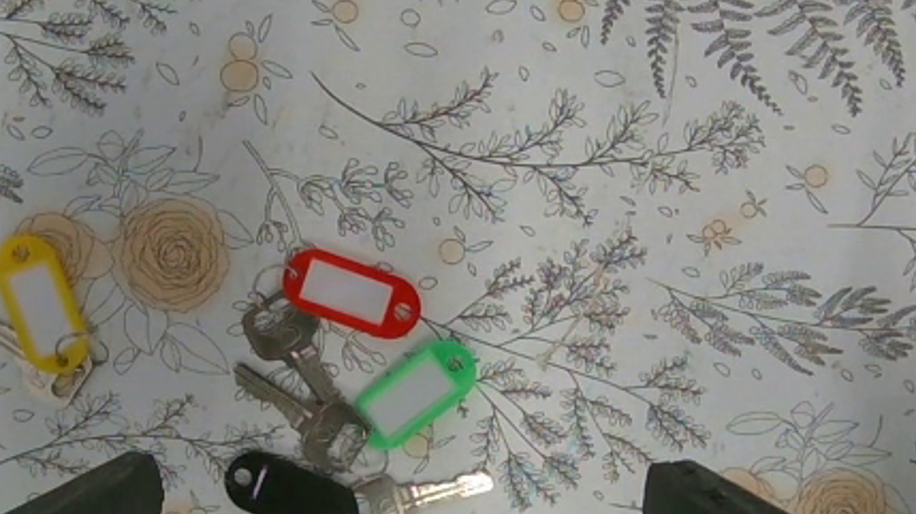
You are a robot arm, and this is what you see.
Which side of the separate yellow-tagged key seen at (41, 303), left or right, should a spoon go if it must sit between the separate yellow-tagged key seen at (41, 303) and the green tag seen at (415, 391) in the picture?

right

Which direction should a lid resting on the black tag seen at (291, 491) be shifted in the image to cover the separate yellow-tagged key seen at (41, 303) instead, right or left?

left

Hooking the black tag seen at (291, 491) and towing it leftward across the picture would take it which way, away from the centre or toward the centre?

away from the centre

